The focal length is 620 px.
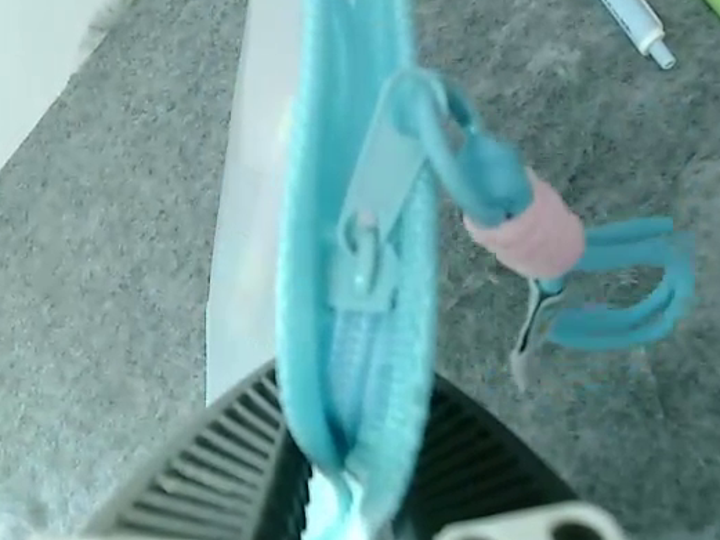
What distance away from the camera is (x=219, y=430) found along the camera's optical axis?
0.327 feet

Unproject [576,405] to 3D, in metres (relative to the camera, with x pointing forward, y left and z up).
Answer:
(0.208, -0.073, -0.045)

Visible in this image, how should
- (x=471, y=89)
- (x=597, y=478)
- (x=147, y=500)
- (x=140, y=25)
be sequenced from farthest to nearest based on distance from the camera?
(x=140, y=25) → (x=471, y=89) → (x=597, y=478) → (x=147, y=500)

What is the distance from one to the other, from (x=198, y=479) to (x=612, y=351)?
0.159 m

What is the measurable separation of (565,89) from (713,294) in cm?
9.6

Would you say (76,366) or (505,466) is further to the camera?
(76,366)

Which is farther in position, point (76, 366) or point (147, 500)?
point (76, 366)

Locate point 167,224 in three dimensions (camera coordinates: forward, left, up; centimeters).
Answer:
(32.8, 10.0, 2.4)

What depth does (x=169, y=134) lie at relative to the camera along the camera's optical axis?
348 millimetres

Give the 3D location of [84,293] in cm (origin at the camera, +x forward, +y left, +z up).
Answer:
(34.5, 14.8, -1.3)

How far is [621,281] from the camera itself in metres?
0.211

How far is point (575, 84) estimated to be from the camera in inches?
9.40

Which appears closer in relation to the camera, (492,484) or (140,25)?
(492,484)

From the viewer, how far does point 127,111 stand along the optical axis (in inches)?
14.68

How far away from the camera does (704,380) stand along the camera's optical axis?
0.193m

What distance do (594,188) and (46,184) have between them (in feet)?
1.071

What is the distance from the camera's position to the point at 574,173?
0.229 m

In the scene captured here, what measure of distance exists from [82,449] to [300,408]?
25.6 cm

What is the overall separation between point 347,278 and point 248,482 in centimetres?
3.3

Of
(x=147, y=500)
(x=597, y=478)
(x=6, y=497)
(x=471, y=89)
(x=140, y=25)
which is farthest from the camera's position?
(x=140, y=25)

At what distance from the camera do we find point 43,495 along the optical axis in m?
0.315

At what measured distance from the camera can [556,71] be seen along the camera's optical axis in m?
0.244

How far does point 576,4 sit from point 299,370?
0.218 metres
